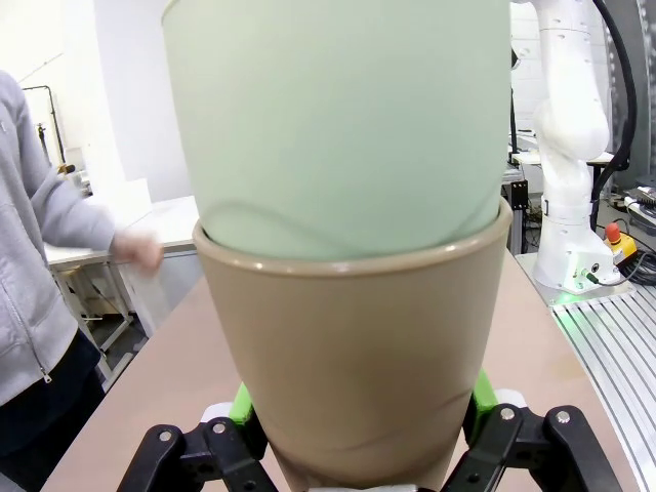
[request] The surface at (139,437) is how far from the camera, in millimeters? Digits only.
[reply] 352
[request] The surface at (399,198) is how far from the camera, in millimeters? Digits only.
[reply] 64
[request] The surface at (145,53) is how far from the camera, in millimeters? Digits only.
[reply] 1797
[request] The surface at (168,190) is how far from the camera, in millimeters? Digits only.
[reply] 2090
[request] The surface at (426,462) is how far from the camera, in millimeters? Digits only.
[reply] 100
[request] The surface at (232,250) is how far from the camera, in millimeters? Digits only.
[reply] 76
